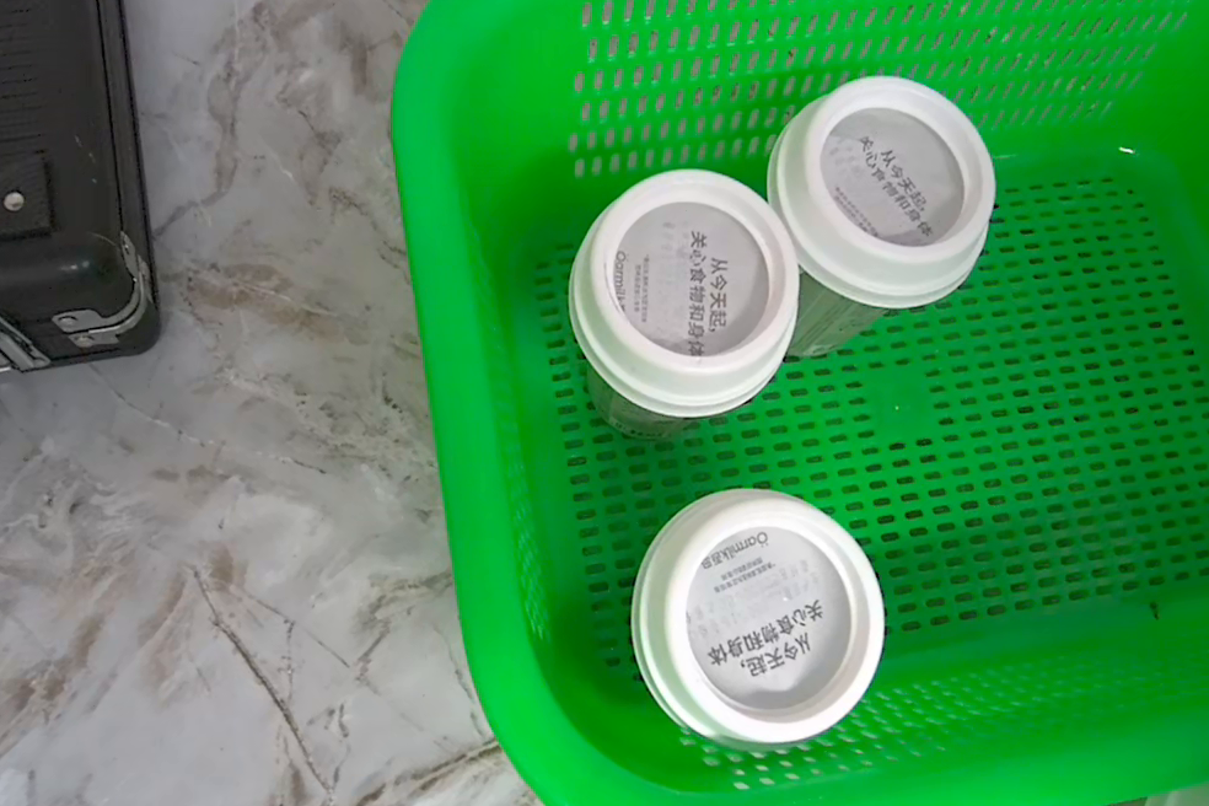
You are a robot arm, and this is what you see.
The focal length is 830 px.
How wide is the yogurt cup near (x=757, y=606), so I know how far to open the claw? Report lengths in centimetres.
7.2 cm.
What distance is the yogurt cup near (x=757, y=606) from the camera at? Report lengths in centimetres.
23.7 cm.
